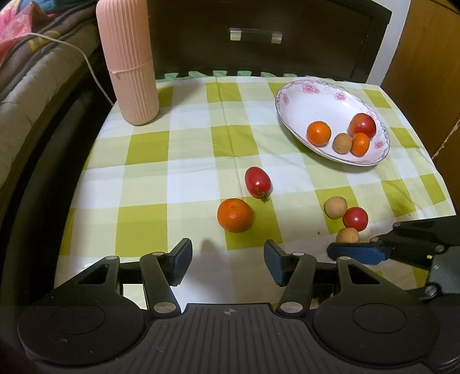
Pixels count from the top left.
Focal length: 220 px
Give the 3D distance separating the white floral-rimmed plate at (305, 104) and the ribbed pink cylinder at (128, 63). (in centimeters) Round it. Reply in plain English.
It comes to 26 cm.
Ignore everything else; how wide is the round orange tangerine? (in centimeters) Round it. Reply in plain English.
The round orange tangerine: about 3 cm.
Could you estimate how far the white floral-rimmed plate is from the camera? (in centimeters) Round it. Reply in plain English.
Roughly 31 cm.
What's the depth to the green-and-white checked cloth? (in centimeters) Round it. Reply in plain English.
Its depth is about 24 cm.
